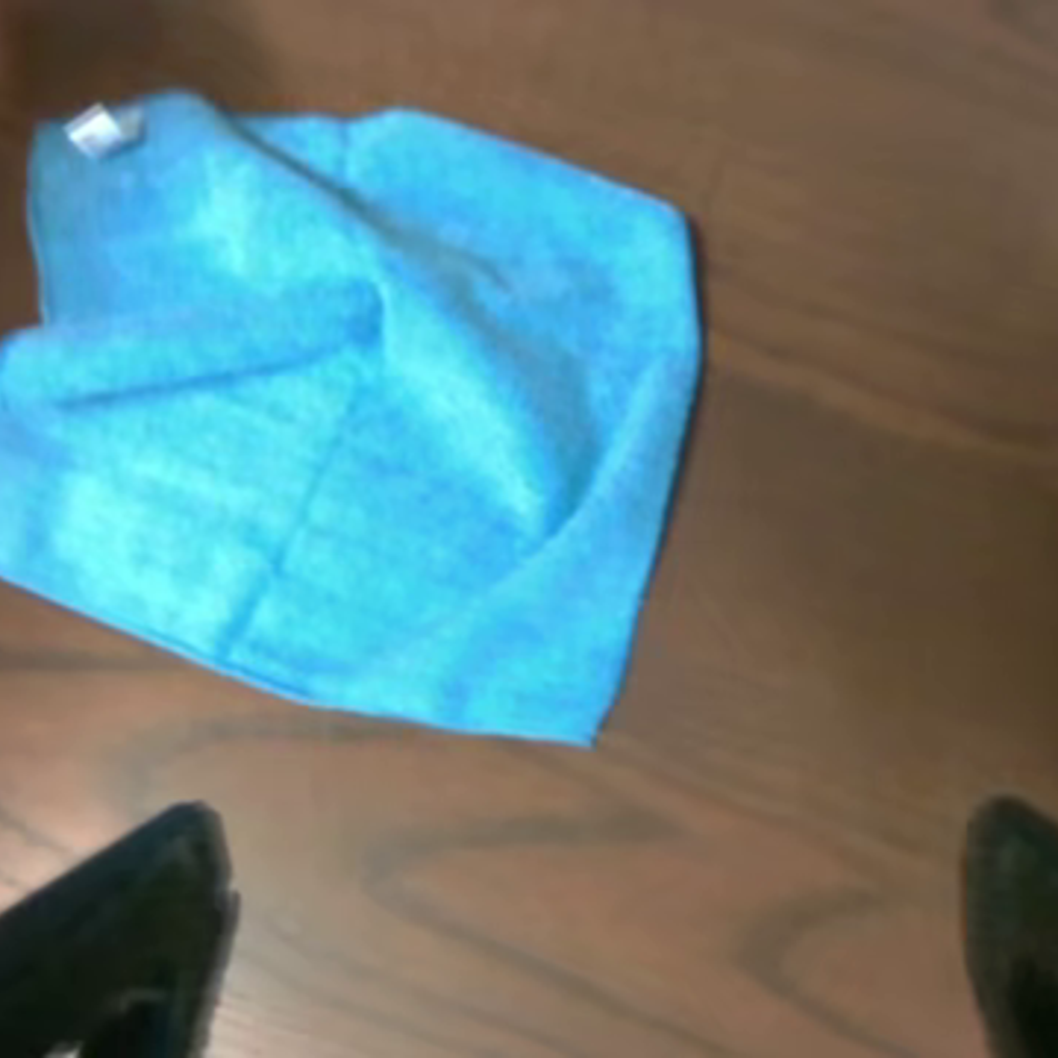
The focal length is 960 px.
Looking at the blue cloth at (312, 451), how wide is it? It's about 27.5 centimeters across.
